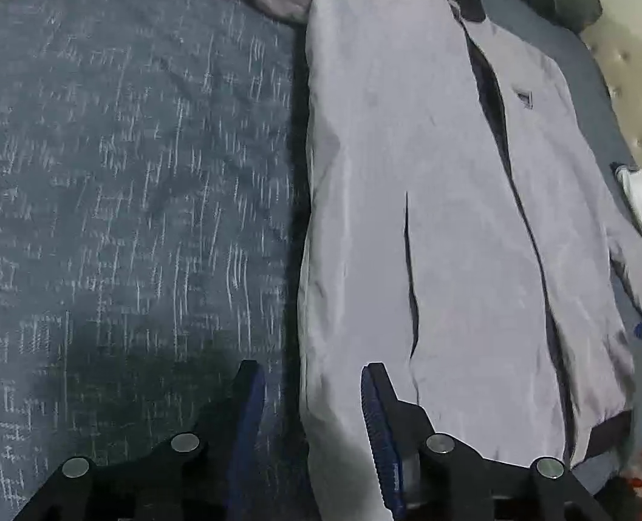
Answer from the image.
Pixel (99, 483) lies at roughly 5.9 cm from the camera.
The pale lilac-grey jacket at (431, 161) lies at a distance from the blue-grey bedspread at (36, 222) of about 25.2 cm.
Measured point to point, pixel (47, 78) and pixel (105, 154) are 6.4 cm apart.
